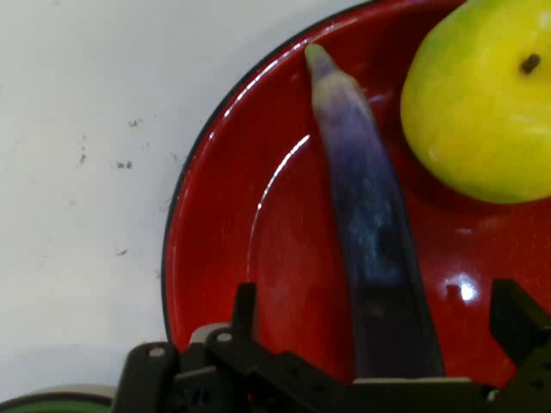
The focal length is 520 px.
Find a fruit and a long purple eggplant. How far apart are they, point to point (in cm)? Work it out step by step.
Fruit: at (481, 104), depth ≈ 19.0 cm
Long purple eggplant: at (369, 216), depth ≈ 22.2 cm
Offset in the image plane ≈ 5.4 cm
Depth offset = 22.2 - 19.0 = 3.2 cm
Distance = √(offset in the image plane² + depth offset²) = √(5.4² + 3.2²) = 6.3 cm
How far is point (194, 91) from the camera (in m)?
0.294
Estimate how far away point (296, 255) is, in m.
0.262
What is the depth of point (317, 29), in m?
0.247
